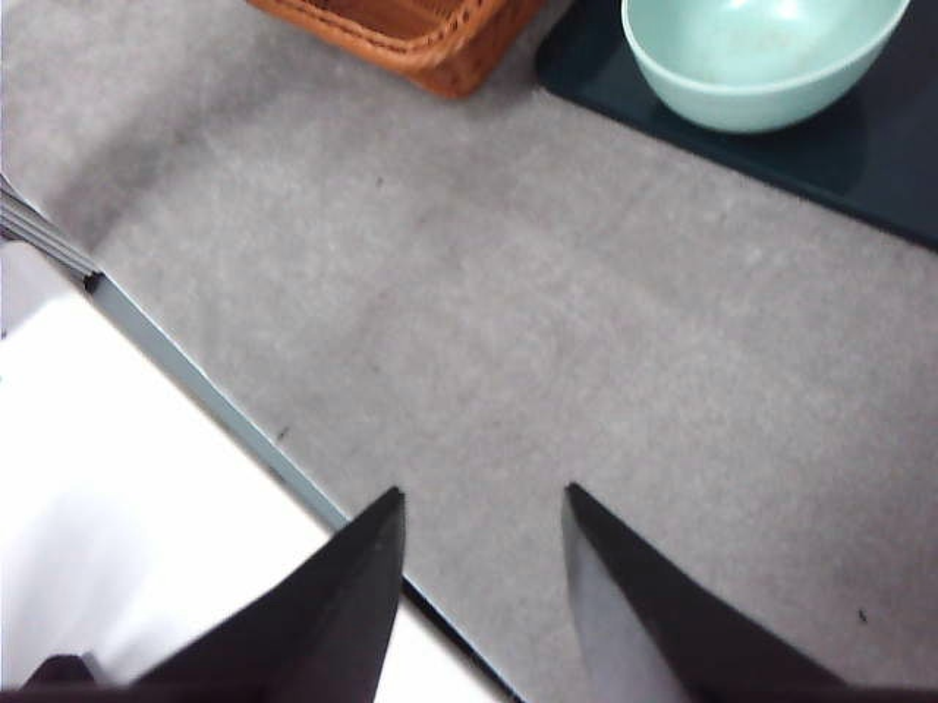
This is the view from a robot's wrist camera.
Distance of the woven wicker basket at (444, 44) from the gripper fingertips? -> 281 mm
to point at the bowl at (735, 65) how must the gripper move in left right and up down -> right: 131 mm, up: 85 mm
I need the approach-axis distance from the fingertips to the bowl at (735, 65). -> 269 mm
